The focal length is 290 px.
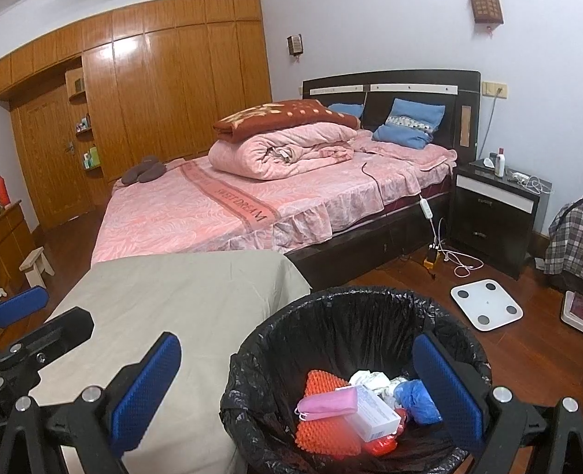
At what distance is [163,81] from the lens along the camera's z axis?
2703 millimetres

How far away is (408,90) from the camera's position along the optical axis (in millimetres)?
1666

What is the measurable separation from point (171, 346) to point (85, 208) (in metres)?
4.09

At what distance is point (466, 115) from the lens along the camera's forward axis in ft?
4.44

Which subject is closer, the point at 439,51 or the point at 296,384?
the point at 296,384

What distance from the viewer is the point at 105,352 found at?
1.307 feet

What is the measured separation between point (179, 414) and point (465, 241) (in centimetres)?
154.0

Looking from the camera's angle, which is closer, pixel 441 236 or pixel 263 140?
pixel 263 140

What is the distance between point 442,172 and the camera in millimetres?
1425

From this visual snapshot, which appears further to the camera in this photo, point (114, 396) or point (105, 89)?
point (105, 89)

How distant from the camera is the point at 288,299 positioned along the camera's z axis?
0.58 m

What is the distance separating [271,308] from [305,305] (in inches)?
3.53

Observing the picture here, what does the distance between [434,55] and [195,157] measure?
2.81 metres

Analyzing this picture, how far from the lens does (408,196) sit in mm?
1326

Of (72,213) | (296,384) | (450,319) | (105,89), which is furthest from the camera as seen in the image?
(72,213)

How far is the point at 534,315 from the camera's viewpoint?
34.25 inches

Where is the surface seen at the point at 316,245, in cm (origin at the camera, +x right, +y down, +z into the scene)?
(10.0, 3.2, 114.7)

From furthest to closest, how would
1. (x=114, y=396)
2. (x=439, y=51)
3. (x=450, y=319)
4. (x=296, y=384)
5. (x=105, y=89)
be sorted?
(x=105, y=89) → (x=439, y=51) → (x=296, y=384) → (x=450, y=319) → (x=114, y=396)

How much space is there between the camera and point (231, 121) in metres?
1.23

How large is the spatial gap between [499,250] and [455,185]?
16.42 inches

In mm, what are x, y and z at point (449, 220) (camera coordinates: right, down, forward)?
(877, -107, 1411)

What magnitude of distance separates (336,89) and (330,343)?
2.43m

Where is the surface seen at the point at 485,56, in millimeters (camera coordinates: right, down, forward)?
(1113, -1088, 1108)
